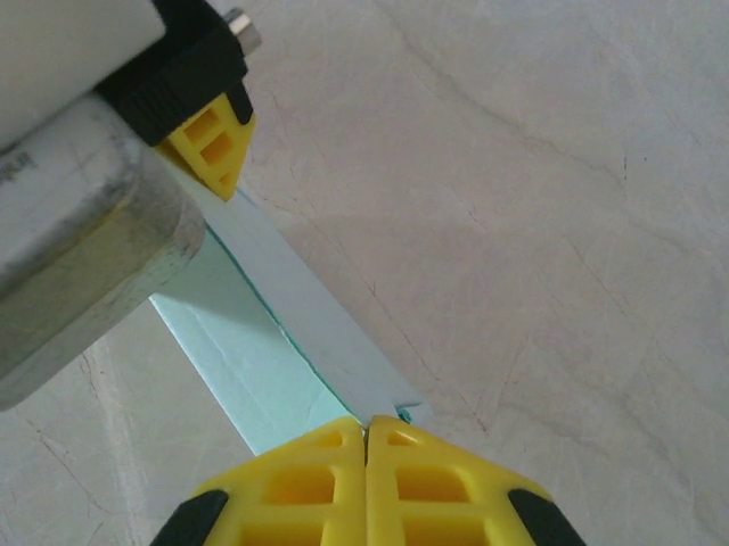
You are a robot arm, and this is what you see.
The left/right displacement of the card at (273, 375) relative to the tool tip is 1.0 inches to the left.
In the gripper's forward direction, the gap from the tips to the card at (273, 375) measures 1.4 inches.
